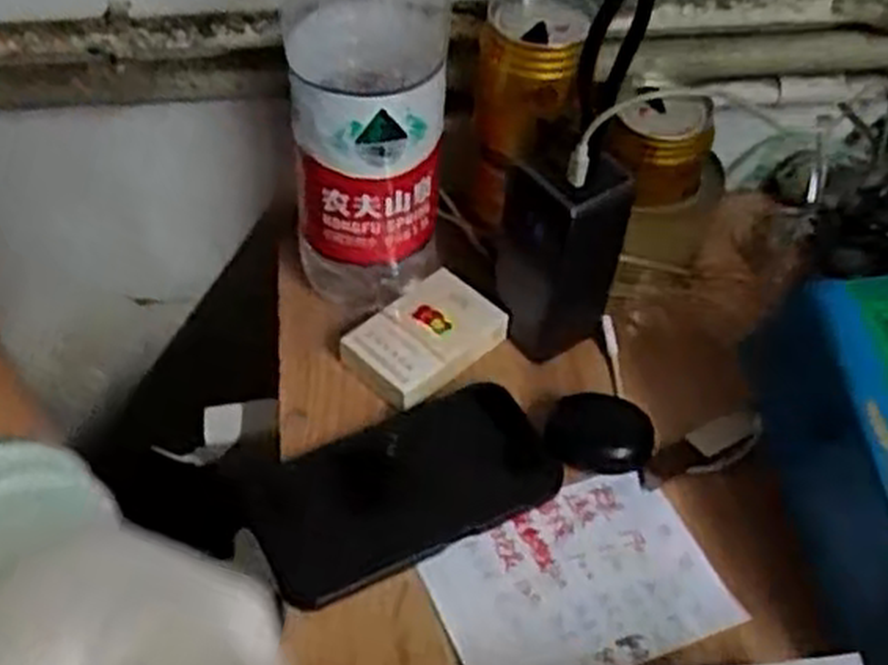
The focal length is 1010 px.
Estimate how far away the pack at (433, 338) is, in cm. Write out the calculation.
Edges: (366, 382), (482, 296)
True size ≈ 8.8 cm
Apparent size = √((482 - 366)² + (382 - 296)²) = 144 px
Distance = focal length · true size / apparent size = 1010 · 8.8 / 144 = 61.7 cm
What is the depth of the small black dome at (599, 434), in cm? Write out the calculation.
Edges: (542, 435), (655, 435)
True size ≈ 6.4 cm
Apparent size = 655 - 542 = 113 px
Distance = focal length · true size / apparent size = 1010 · 6.4 / 113 = 57.2 cm
